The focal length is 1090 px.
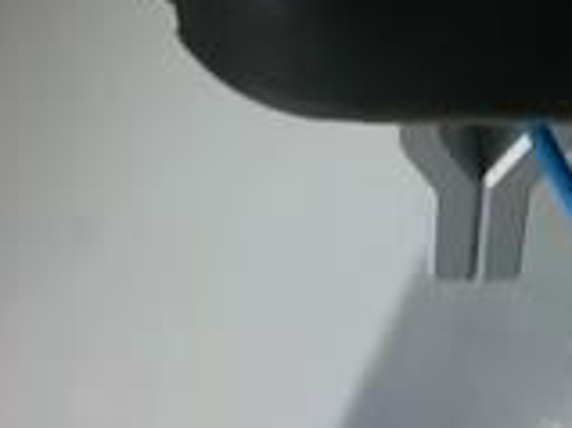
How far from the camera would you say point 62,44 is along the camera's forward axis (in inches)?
62.37

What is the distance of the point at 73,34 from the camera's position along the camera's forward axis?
1.584 m

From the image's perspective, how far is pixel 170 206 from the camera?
131.9 cm

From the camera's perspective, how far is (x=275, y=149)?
4.202 feet

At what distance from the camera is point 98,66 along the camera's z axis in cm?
152.1

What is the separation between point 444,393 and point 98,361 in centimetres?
105.6

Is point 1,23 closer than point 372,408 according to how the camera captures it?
No

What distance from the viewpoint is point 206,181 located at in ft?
4.296

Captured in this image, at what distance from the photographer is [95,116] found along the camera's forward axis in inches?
57.82

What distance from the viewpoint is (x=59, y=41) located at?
159.4 centimetres

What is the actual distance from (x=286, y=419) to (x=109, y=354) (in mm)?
255

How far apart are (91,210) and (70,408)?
10.22 inches

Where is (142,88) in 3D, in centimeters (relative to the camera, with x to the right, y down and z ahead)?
(-18.6, -16.4, 145.2)

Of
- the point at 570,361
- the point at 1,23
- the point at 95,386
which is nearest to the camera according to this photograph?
the point at 570,361

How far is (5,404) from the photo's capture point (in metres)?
1.300

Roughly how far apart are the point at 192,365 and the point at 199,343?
0.025 m

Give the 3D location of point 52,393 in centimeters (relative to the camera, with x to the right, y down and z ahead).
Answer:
(-26.3, 20.4, 127.1)

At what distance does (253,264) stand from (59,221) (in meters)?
0.315

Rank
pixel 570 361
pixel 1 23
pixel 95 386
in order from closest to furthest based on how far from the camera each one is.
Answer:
pixel 570 361, pixel 95 386, pixel 1 23

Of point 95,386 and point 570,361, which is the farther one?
point 95,386

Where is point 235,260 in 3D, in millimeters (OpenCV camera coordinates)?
(-56, 52, 1229)

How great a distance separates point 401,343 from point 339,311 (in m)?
0.880
